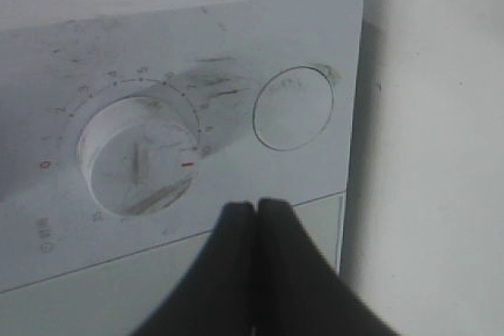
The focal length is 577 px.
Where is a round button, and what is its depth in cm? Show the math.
Position in the image: (292, 107)
Edge pixels: (261, 141), (324, 77)
Size in pixels = √((324 − 261)² + (141 − 77)²) = 90 px
Actual size ≈ 3.6 cm
Depth = focal length × actual size / size in pixels = 577 × 3.6 / 90 = 23.1 cm
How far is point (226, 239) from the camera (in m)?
0.10
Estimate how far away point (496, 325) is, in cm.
20.8
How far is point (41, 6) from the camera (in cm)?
19.3
